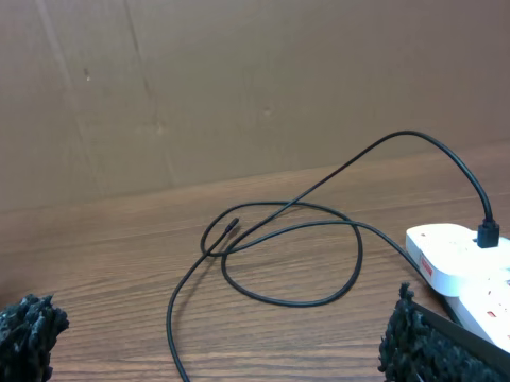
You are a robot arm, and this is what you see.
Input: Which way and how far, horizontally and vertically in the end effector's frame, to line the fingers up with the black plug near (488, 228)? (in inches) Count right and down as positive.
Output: [8.4, 2.9]
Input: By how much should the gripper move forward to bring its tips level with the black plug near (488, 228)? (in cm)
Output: 17.1
